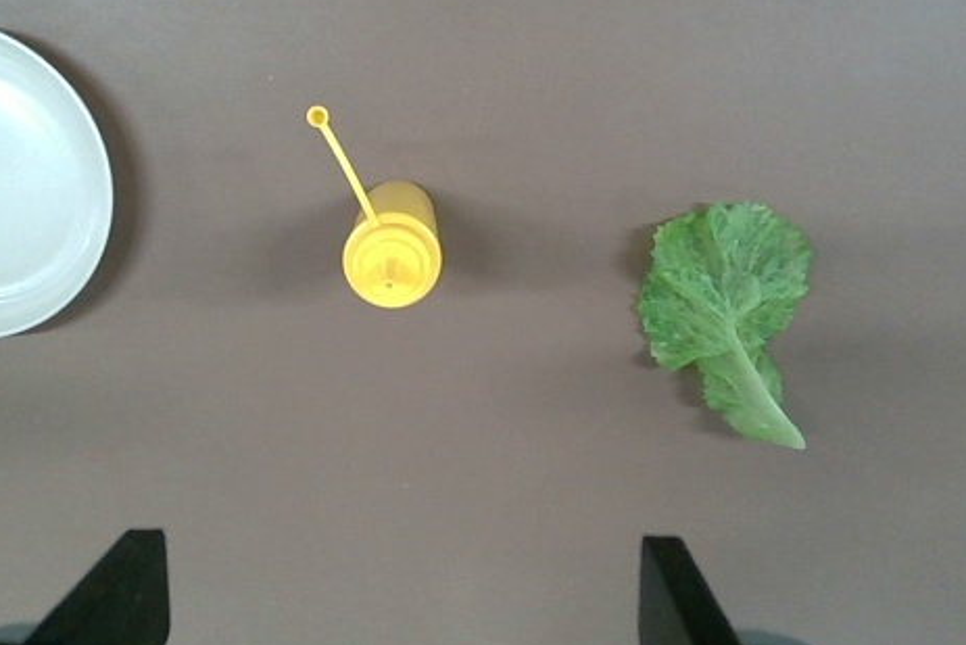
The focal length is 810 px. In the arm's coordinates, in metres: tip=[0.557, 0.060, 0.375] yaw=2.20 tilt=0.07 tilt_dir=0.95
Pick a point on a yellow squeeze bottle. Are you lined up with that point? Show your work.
Yellow squeeze bottle: pixel (391, 251)
Spot straight below the gripper: (426, 297)
Error right in the picture ≈ -0.016 m
Error up in the picture ≈ 0.024 m
Picture right, in the arm's axes = (cos(yaw), sin(yaw)) = (cos(2.20), sin(2.20)) = (-0.589, 0.808)
Picture up, in the arm's axes = (-sin(yaw), cos(yaw)) = (-0.808, -0.589)
Move = error right · picture right + error up · picture up = -0.016 · (-0.589, 0.808) + 0.024 · (-0.808, -0.589) = (-0.010, -0.027) m
Goal = tip + move = (0.557, 0.060) + (-0.010, -0.027) = (0.547, 0.033) m
Length of the move = √((-0.010)² + (-0.027)²) = 0.029 m
Lined up (within 0.02 m)? 0.029 ≥ 0.02, so no
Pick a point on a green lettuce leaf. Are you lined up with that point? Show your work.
Green lettuce leaf: pixel (725, 282)
Spot straight below the gripper: (426, 297)
Error right in the picture ≈ 0.191 m
Error up in the picture ≈ -0.024 m
Picture right, in the arm's axes = (cos(yaw), sin(yaw)) = (cos(2.20), sin(2.20)) = (-0.589, 0.808)
Picture up, in the arm's axes = (-sin(yaw), cos(yaw)) = (-0.808, -0.589)
Move = error right · picture right + error up · picture up = 0.191 · (-0.589, 0.808) + (-0.024) · (-0.808, -0.589) = (-0.093, 0.168) m
Goal = tip + move = (0.557, 0.060) + (-0.093, 0.168) = (0.464, 0.228) m
Length of the move = √((-0.093)² + 0.168²) = 0.192 m
Lined up (within 0.02 m)? 0.192 ≥ 0.02, so no
